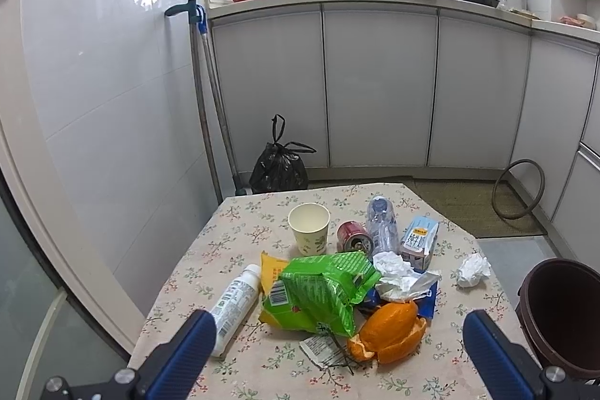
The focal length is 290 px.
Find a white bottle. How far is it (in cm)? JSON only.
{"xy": [234, 300], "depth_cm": 40.9}
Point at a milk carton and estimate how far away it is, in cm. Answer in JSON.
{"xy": [420, 241], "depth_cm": 51.7}
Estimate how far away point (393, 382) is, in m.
0.348
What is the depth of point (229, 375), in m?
0.358
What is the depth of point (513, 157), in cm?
108.4
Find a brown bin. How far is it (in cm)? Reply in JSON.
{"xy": [572, 315], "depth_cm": 47.2}
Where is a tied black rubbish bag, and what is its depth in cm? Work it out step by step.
Pixel: (280, 165)
Opposite edges: (261, 152), (305, 168)
Apparent size = √((305 - 261)² + (168 - 152)²) = 47 px
Physical size ≈ 16.5 cm
Distance from the camera = focal length · physical size / apparent size = 290 · 16.5 / 47 = 101.8 cm
